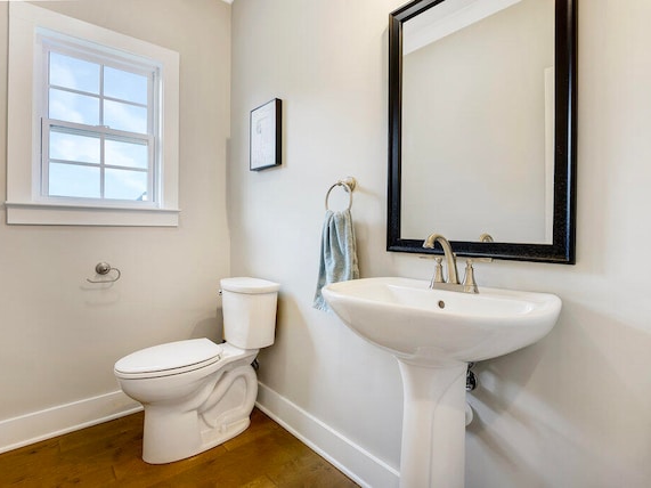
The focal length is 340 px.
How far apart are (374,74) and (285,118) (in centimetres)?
63

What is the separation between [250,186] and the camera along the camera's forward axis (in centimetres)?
214

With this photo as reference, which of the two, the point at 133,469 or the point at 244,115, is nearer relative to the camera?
the point at 133,469

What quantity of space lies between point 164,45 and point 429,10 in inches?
65.5

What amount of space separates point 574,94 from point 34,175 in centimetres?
228

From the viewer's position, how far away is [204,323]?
89.4 inches

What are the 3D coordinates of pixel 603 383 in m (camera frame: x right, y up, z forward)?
(0.70, -0.35, 0.83)

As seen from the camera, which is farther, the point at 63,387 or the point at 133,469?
the point at 63,387

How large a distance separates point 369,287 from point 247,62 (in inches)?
69.0

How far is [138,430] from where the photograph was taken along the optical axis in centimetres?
183

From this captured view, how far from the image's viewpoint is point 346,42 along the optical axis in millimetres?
1494

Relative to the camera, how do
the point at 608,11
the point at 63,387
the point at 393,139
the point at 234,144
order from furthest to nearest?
1. the point at 234,144
2. the point at 63,387
3. the point at 393,139
4. the point at 608,11

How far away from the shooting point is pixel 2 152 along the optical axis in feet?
5.43

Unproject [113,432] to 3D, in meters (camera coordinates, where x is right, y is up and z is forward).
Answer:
(-1.11, -0.99, 1.81)

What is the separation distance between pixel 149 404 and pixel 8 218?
44.3 inches

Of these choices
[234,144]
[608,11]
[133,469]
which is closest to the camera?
[608,11]

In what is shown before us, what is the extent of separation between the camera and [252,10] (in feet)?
6.90

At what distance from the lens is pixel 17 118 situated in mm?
1675

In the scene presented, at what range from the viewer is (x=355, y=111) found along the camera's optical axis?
57.4 inches

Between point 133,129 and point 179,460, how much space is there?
1828 mm

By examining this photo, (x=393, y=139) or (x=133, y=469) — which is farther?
(x=133, y=469)

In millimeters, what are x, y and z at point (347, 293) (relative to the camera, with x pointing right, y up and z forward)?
(70, -158, 1075)

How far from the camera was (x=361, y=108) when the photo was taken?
1427 millimetres
